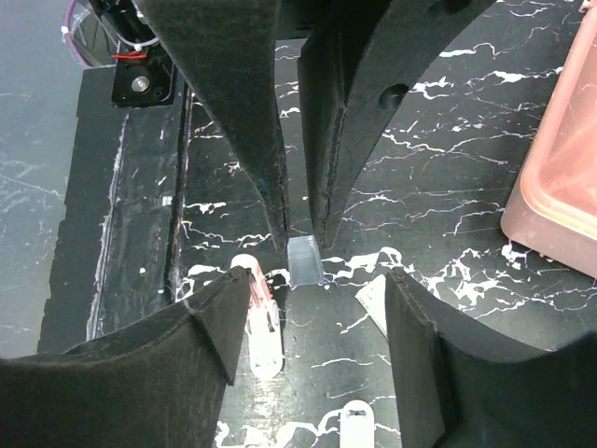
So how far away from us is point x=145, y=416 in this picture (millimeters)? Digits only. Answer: 70
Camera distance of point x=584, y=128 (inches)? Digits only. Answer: 8
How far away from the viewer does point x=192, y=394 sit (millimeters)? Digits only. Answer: 92
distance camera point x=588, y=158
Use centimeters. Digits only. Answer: 21
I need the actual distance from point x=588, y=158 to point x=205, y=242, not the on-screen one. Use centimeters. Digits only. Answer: 33
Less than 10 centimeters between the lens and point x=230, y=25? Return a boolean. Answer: True
